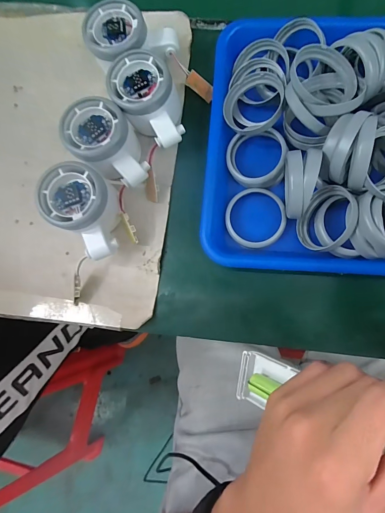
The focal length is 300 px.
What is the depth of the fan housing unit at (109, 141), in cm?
28.5
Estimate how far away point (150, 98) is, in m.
0.266
